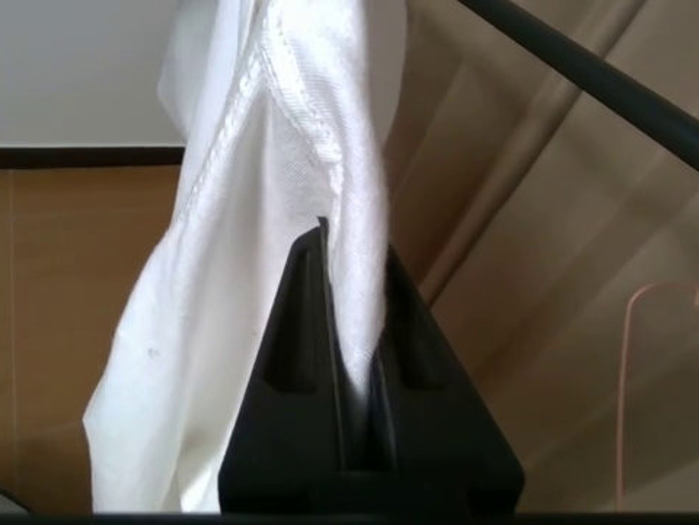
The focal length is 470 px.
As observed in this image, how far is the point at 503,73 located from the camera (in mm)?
713

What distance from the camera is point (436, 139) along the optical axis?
0.84 m

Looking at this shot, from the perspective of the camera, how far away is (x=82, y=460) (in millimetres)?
972

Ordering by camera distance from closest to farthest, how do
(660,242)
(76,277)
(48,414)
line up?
(660,242) → (48,414) → (76,277)

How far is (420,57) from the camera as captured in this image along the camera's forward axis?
2.746 ft

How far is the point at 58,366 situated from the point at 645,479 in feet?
3.90

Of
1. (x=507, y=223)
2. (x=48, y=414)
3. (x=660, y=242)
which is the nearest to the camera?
(x=660, y=242)

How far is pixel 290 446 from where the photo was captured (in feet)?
0.24

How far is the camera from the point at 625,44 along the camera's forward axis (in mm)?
574

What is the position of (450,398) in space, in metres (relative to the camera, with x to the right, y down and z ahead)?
(0.018, 0.024, 0.084)

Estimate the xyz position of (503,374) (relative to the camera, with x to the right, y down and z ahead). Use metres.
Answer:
(0.253, 0.185, 0.803)

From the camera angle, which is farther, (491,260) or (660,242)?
(491,260)

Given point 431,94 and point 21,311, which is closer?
point 431,94

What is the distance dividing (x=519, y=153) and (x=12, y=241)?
134.8cm

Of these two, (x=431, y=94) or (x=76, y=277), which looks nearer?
(x=431, y=94)

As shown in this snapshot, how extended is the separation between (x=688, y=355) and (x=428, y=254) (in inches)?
16.85

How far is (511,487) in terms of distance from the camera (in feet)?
0.24

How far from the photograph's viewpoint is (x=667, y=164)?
55.8 cm

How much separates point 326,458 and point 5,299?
1.40 metres

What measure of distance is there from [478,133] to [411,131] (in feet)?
0.51

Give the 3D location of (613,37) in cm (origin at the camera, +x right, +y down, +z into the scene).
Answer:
(31.2, -26.8, 58.3)

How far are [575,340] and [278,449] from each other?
69.4 centimetres

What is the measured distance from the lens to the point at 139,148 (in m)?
1.56
